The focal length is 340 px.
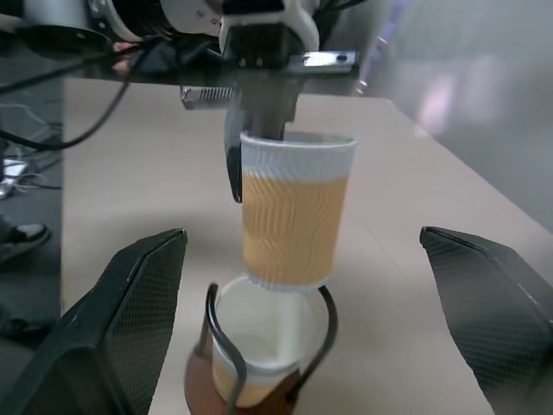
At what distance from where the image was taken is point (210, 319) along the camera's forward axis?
0.208 metres

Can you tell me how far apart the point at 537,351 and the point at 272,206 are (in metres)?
0.128

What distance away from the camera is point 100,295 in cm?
6.5

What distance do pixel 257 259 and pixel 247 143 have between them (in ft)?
0.217

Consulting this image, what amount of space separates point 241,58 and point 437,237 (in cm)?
14.7

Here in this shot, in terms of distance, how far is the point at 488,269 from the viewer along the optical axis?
0.240ft

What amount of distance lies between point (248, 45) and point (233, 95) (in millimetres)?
30

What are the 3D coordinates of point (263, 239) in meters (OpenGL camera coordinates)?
(-0.004, -0.017, -0.187)

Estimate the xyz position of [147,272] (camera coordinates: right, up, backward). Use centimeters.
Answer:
(-2.7, -1.4, -7.4)

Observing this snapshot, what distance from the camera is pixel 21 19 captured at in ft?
0.752

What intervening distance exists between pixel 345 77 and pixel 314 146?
53mm

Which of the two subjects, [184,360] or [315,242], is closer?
[315,242]

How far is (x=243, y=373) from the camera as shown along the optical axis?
21.3 cm

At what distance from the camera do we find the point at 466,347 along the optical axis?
79mm

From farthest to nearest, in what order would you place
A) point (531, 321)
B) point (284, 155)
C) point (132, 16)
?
point (132, 16) > point (284, 155) > point (531, 321)

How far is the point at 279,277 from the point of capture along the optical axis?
0.193 metres

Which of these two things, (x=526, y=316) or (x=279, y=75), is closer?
(x=526, y=316)

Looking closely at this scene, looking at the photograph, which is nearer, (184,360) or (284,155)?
(284,155)

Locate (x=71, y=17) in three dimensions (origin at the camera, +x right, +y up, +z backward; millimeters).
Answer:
(-139, 132, -234)

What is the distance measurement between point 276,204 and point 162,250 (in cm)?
9.8

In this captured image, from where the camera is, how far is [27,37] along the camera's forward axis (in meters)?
0.238

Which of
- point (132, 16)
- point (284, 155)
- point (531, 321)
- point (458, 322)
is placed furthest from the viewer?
point (132, 16)

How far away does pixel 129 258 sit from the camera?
75mm
